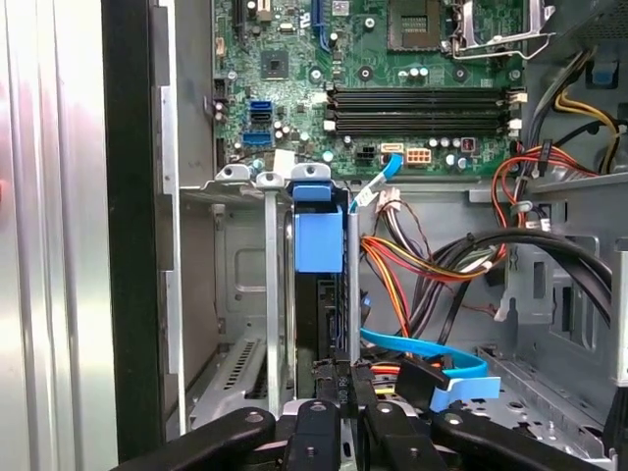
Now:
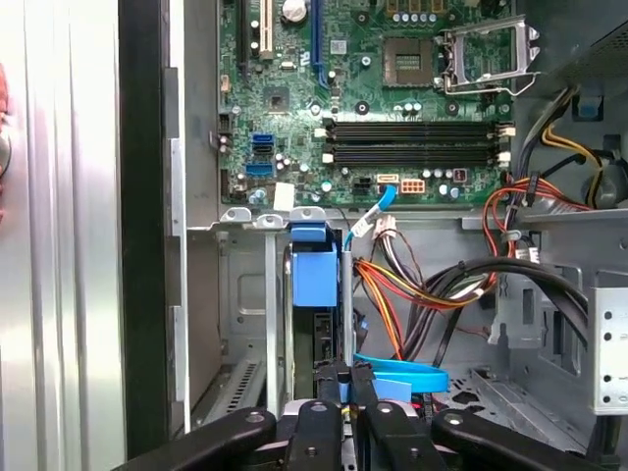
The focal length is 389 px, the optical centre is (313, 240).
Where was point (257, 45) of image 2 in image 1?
[254, 5]
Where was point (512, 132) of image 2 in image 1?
[524, 99]
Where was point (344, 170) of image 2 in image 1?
[347, 138]
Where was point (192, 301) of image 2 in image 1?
[187, 273]
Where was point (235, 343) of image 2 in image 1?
[232, 322]
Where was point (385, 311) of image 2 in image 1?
[390, 284]
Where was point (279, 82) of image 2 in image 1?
[277, 46]
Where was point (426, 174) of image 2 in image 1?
[432, 143]
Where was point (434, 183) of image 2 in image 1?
[440, 153]
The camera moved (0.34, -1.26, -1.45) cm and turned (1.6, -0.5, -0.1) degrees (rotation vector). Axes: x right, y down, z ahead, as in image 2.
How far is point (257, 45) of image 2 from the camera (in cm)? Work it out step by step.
In image 1: (254, 5)
Lens distortion: small
Corrected for the turn = (254, 5) rotated by (-1.6, 0.5, 0.1) degrees = (259, 20)
Parallax in y = 20 - 45 = -25 px
Pixels from centre = 20 - 240 = -220 px
Depth = (focal length × move down - pixels from centre × move ahead) / parallax = (389 × (-1.26) - (-220) × (-1.45)) / (-25) = (-490.14 - 319) / (-25) = -809.14 / (-25) = 32.4 cm
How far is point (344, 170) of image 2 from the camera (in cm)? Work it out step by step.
In image 1: (347, 138)
Lens distortion: small
Corrected for the turn = (347, 138) rotated by (-1.6, 0.5, 0.1) degrees = (350, 150)
Parallax in y = 150 - 170 = -20 px
Pixels from centre = 150 - 240 = -90 px
Depth = (focal length × move down - pixels from centre × move ahead) / parallax = (389 × (-1.26) - (-90) × (-1.45)) / (-20) = (-490.14 - 130.5) / (-20) = -620.64 / (-20) = 31.0 cm
